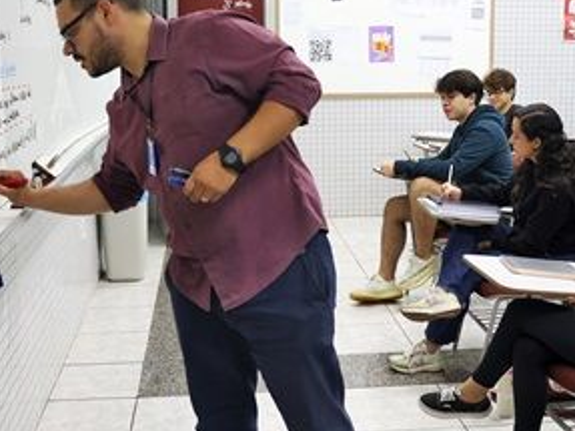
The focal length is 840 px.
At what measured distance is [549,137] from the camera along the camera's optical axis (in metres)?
3.12

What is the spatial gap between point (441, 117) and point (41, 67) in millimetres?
4432

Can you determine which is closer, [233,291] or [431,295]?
[233,291]

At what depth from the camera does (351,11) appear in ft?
21.1

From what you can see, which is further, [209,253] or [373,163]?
[373,163]

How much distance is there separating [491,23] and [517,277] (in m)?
4.54

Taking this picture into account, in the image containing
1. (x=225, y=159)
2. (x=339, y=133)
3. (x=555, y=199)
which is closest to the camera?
(x=225, y=159)

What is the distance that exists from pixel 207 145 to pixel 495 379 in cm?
136

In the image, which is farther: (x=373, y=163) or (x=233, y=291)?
(x=373, y=163)

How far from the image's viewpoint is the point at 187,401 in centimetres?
325

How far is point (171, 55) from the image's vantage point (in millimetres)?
1808

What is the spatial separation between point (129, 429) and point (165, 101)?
162 centimetres

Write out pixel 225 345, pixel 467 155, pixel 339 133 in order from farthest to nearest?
pixel 339 133 > pixel 467 155 > pixel 225 345

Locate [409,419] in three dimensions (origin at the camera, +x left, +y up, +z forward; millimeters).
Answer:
(-445, -738, 3065)

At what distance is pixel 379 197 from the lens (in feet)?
22.2

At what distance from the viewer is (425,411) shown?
311 centimetres

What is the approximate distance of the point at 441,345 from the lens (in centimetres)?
363

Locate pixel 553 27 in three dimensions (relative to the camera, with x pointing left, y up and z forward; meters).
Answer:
(-2.15, 1.52, 6.57)

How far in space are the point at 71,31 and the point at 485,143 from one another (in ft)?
8.31

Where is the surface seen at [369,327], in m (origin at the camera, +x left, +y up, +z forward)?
(-0.40, -0.54, 4.08)

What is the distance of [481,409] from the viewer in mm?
3055

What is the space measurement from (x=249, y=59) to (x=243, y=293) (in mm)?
502

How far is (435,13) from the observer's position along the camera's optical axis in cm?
647
